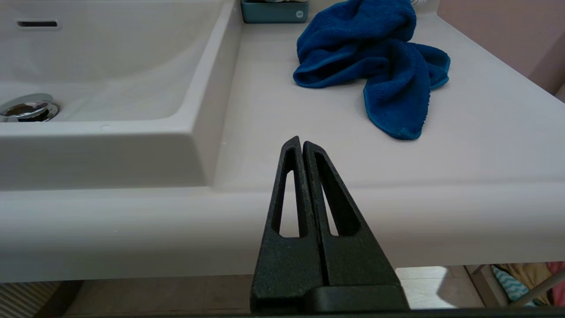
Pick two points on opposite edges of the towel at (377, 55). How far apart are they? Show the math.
True size ≈ 17.5 cm
Edges: (312, 19), (437, 88)
Apparent size = √((437 - 312)² + (88 - 19)²) = 143 px
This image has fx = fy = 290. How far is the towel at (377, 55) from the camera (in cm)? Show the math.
Depth = focal length × true size / apparent size = 290 × 17.5 / 143 = 35.5 cm
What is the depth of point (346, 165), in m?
0.250
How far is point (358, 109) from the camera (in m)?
0.314
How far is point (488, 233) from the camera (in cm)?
21.5
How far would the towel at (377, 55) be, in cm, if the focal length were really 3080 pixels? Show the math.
Depth = focal length × true size / apparent size = 3080 × 17.5 / 143 = 376.9 cm
